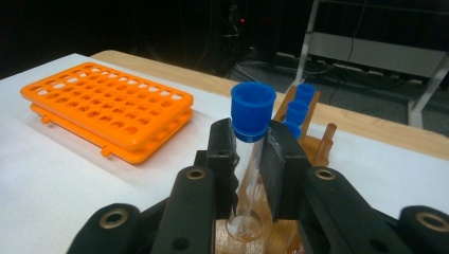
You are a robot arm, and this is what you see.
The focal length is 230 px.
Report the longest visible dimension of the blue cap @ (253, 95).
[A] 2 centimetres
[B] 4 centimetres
A
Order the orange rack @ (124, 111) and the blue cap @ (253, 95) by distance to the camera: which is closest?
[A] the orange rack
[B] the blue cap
B
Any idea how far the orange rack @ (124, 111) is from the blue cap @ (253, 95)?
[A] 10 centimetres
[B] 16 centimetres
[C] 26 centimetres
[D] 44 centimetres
C
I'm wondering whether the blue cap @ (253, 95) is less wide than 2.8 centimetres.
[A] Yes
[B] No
A
